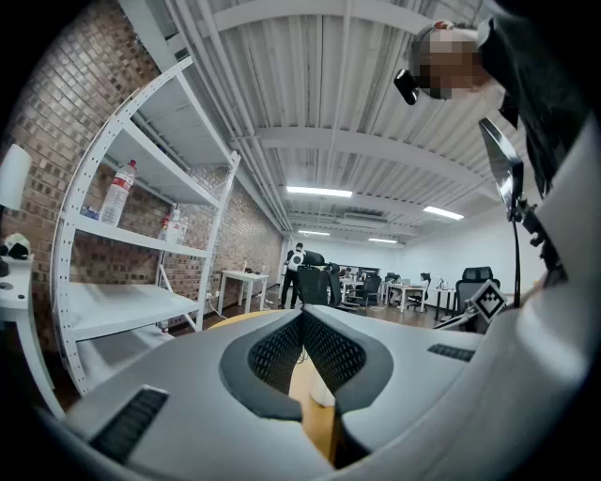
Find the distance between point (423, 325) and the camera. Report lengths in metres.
2.264 m.
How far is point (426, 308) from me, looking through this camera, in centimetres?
334.1 cm.
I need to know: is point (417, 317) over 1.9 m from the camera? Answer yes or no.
Yes.
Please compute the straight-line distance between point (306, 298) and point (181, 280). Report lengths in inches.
56.2 in.
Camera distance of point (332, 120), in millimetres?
1565 mm.
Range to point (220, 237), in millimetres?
1984 mm.
